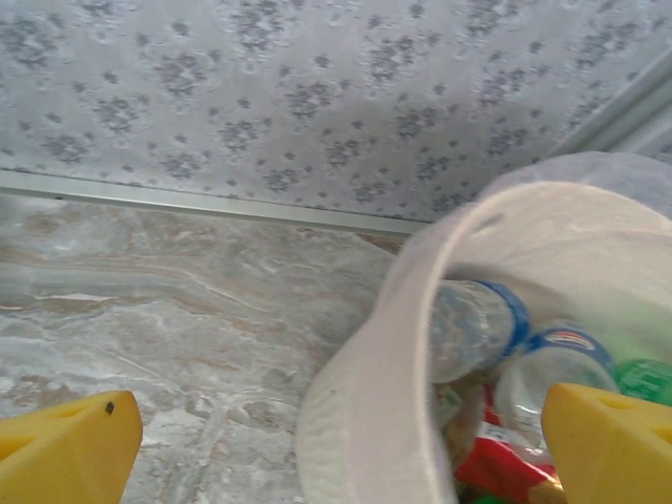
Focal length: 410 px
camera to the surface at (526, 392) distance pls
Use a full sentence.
In camera coordinates, the surface at (526, 392) has a depth of 222 millimeters.

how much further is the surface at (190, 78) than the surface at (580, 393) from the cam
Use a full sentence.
Relative to the camera, the surface at (190, 78) is deeper than the surface at (580, 393) by 279 millimeters.

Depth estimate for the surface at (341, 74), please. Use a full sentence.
Seen from the camera, the surface at (341, 74) lies at a depth of 368 millimeters.

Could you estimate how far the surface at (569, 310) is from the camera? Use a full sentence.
Looking through the camera, the surface at (569, 310) is about 339 millimeters away.

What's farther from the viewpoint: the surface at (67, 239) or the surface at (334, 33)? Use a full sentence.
Of the pair the surface at (67, 239) and the surface at (334, 33), the one farther out is the surface at (67, 239).

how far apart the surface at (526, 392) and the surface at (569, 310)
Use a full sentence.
Between the surface at (526, 392) and the surface at (569, 310), the distance is 150 millimeters.

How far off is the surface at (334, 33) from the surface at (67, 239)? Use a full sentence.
The distance from the surface at (67, 239) to the surface at (334, 33) is 339 millimeters.

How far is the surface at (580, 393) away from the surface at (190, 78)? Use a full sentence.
The straight-line distance between the surface at (580, 393) and the surface at (190, 78) is 380 millimeters.

